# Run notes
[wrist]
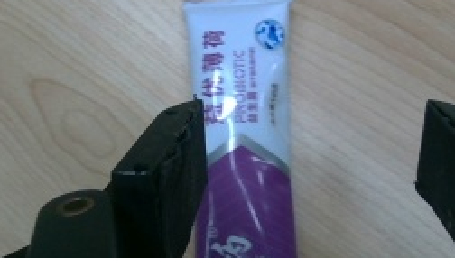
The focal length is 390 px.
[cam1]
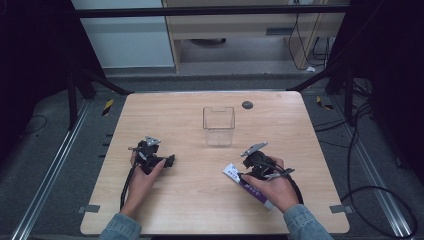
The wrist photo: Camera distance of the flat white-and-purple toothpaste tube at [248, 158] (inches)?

5.4

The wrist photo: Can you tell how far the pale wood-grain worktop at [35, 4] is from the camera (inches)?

6.9

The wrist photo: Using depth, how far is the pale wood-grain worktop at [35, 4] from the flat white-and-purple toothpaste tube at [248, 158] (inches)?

4.6

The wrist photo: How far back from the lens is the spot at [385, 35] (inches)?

6.4

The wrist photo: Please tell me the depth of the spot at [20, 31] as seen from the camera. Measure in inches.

6.9

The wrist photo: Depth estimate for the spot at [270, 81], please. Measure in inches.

5.7

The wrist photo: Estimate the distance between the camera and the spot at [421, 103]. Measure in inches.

6.1

